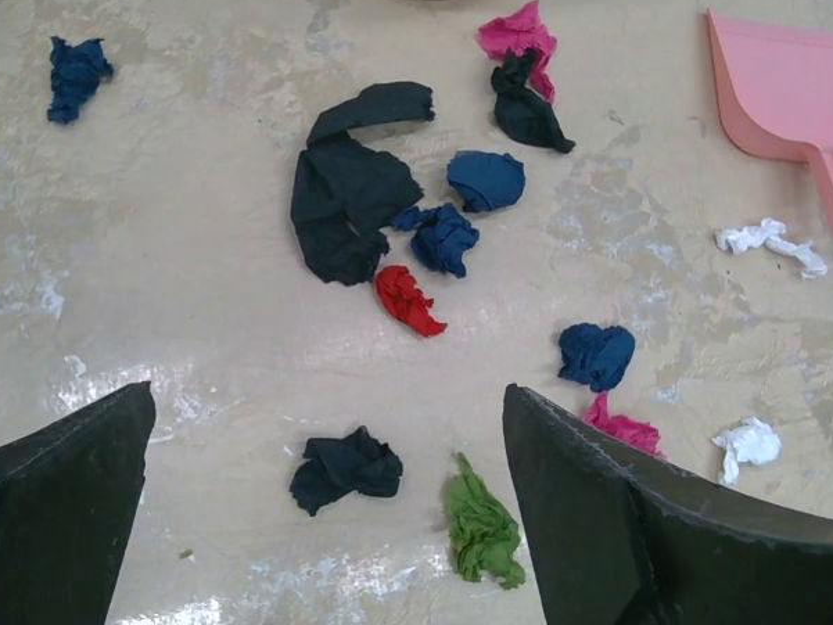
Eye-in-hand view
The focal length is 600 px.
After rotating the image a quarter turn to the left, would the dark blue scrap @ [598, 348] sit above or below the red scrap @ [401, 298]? Above
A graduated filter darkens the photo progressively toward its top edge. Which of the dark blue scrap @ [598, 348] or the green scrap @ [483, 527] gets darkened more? The dark blue scrap
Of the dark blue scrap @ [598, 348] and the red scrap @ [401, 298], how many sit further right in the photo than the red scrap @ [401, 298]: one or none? One
